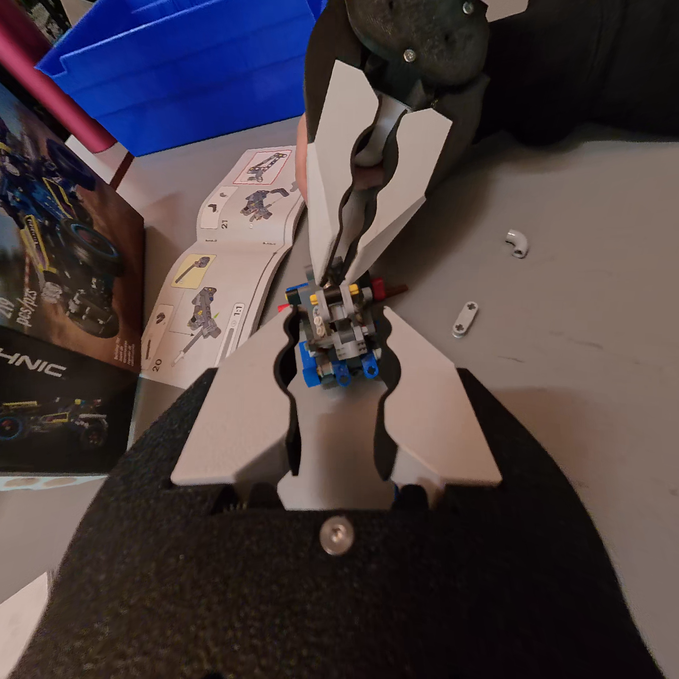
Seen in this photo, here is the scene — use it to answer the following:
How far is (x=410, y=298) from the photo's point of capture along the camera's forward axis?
194 millimetres

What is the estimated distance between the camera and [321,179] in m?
0.133

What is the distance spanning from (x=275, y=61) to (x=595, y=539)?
1.294 feet

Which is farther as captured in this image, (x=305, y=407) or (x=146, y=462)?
(x=305, y=407)

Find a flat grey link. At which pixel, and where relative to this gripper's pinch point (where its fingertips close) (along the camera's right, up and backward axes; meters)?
(464, 318), offset (0.076, -0.002, -0.019)

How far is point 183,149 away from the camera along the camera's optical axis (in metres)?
0.358

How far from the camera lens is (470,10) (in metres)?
0.140

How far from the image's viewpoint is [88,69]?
0.285m

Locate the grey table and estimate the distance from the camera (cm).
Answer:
(551, 404), 14.9 cm

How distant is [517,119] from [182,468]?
297 mm

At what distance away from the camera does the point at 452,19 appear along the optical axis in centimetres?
13.8

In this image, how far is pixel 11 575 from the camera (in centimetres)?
17.8

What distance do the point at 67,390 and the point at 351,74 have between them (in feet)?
0.747

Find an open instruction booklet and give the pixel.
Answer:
(220, 275)

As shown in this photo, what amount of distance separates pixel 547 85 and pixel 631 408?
0.211 metres

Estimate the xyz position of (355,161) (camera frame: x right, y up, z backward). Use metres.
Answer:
(0.011, 0.118, -0.189)

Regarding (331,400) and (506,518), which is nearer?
(506,518)

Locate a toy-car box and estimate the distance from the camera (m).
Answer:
(66, 275), 0.189 m

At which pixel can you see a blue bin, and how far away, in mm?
(183,73), 287 mm

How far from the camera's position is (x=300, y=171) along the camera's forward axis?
17.9cm

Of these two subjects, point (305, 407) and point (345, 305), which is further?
point (305, 407)

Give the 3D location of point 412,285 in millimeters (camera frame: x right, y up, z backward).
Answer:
(51, 38, -199)
